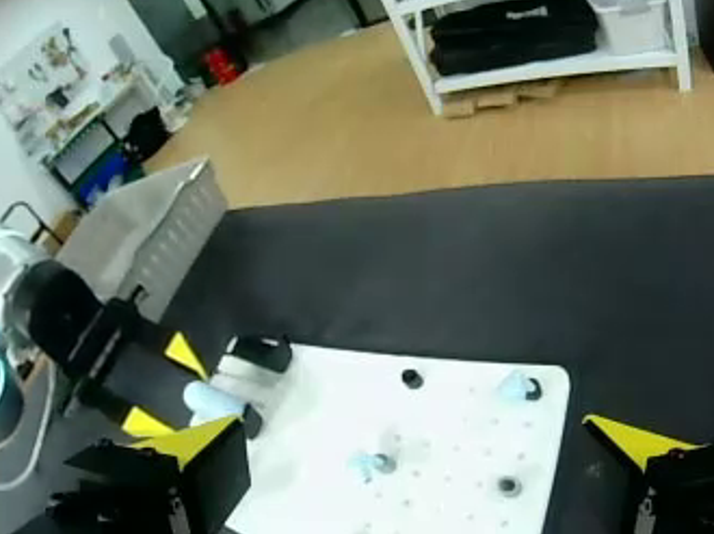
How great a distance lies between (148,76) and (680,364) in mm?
4907

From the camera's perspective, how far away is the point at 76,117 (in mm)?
3348

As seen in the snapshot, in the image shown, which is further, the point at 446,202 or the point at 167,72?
the point at 167,72

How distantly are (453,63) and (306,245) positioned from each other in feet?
5.691

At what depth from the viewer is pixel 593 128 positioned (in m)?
1.485

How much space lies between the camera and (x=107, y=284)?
697 mm

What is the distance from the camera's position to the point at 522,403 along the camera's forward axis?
9.98 inches

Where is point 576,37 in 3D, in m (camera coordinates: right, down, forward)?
(0.868, -0.958, 1.557)

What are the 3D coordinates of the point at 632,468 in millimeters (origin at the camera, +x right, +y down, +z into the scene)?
(49, 38, 67)

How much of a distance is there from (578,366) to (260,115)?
3.246m

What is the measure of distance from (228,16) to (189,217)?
4.077 meters

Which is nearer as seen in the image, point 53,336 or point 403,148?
point 53,336

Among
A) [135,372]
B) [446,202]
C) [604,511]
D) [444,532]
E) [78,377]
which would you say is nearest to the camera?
[604,511]

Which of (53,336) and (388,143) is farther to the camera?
(388,143)

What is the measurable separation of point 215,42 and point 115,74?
1.046 m

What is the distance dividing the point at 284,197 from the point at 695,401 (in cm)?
208.1

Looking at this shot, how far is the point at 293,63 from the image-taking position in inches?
148.98

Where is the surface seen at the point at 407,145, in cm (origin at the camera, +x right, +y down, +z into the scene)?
(21.6, -53.5, 196.9)

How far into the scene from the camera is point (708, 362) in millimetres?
207

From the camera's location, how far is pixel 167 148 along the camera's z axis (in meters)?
3.891

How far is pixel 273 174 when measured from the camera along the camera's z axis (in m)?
2.398

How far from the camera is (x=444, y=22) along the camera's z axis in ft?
6.124

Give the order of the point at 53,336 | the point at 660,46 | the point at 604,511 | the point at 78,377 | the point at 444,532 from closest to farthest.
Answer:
the point at 604,511 < the point at 444,532 < the point at 53,336 < the point at 78,377 < the point at 660,46
